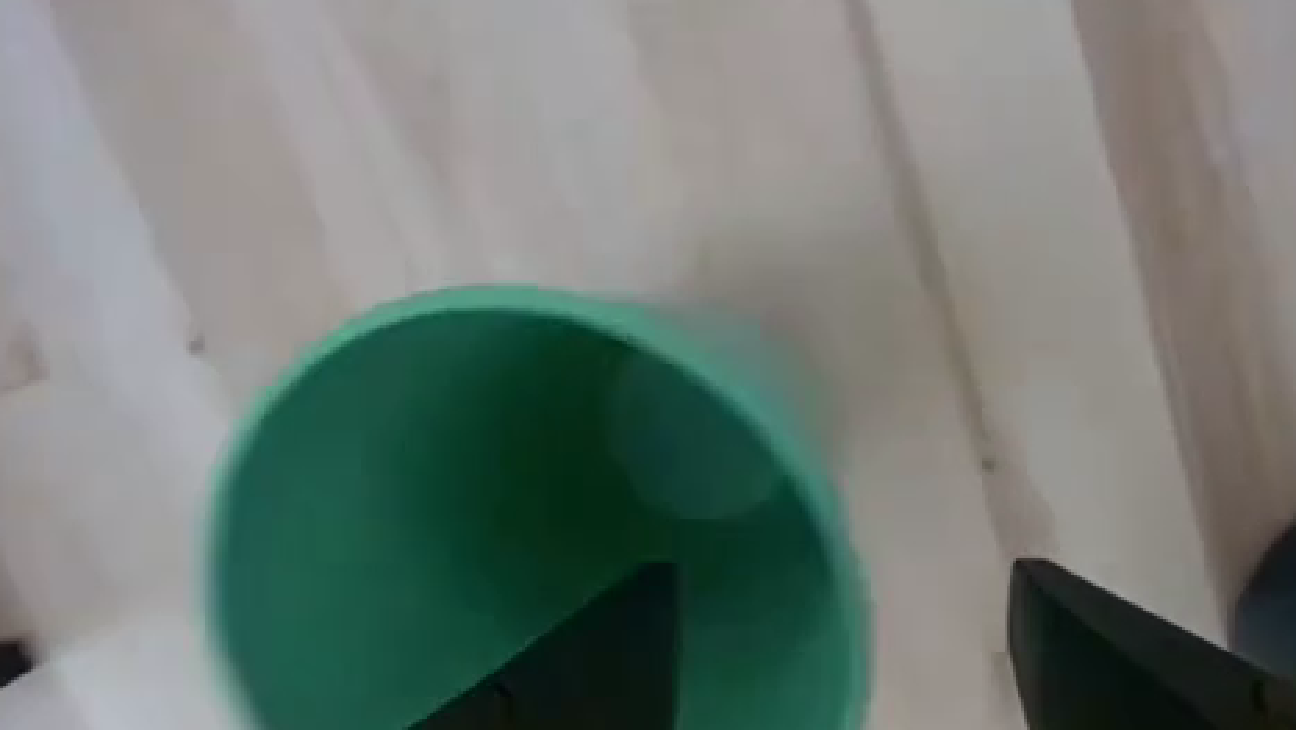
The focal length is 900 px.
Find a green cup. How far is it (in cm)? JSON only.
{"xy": [523, 439], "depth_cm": 18.0}
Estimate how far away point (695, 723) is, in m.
0.146
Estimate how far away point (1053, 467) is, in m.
0.219
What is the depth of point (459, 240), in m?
0.223
